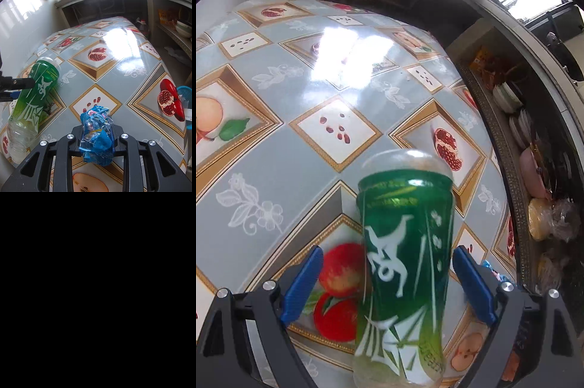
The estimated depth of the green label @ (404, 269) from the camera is 8.9 centimetres.
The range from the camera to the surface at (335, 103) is 16.7 centimetres.
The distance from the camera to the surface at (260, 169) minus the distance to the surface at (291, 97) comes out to -2.7 centimetres.
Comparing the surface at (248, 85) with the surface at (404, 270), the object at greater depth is the surface at (248, 85).
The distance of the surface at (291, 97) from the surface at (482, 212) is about 27.7 centimetres.
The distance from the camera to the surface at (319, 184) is 14.0 centimetres.
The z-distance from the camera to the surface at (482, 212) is 23.8 centimetres.
